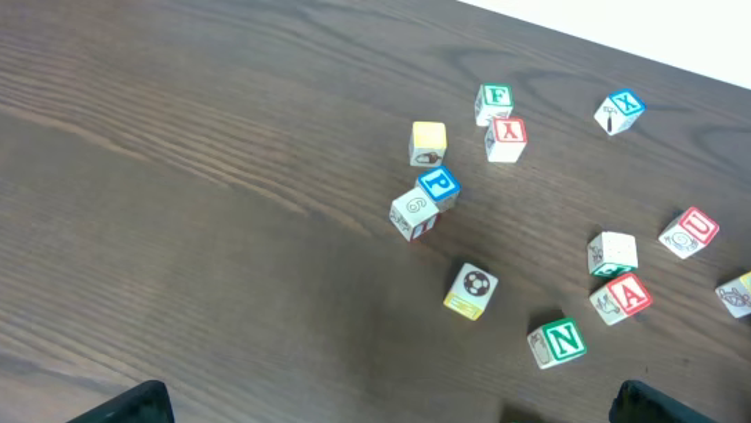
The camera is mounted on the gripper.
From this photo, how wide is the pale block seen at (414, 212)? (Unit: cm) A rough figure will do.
4 centimetres

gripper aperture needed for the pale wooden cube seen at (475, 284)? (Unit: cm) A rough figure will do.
3 centimetres

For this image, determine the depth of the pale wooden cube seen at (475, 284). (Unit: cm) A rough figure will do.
36 centimetres

